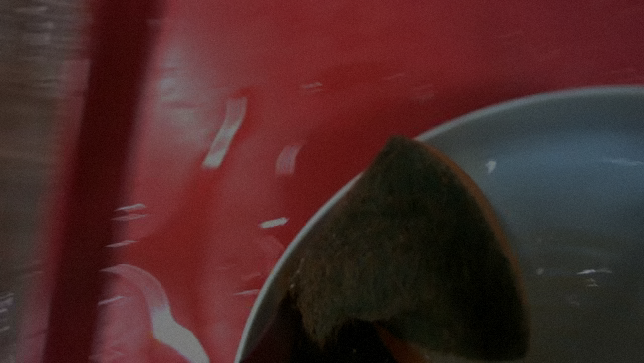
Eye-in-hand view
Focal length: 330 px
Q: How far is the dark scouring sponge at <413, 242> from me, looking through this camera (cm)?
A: 8.2 centimeters
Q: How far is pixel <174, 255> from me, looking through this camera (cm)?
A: 10.7 centimeters
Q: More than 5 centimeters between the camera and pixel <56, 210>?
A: yes
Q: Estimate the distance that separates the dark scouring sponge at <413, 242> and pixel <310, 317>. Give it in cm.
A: 3.1 centimeters
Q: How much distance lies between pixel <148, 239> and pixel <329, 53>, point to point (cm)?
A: 8.4 centimeters
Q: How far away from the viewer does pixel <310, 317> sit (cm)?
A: 7.1 centimeters
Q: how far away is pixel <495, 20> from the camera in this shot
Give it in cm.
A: 9.3 centimeters
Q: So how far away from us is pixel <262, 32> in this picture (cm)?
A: 10.0 centimeters
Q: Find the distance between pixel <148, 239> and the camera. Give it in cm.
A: 10.8 centimeters
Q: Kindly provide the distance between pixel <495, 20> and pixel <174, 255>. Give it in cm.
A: 12.2 centimeters
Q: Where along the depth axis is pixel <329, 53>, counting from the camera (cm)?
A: 9.8 centimeters
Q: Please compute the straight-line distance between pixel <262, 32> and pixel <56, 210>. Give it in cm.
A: 9.3 centimeters
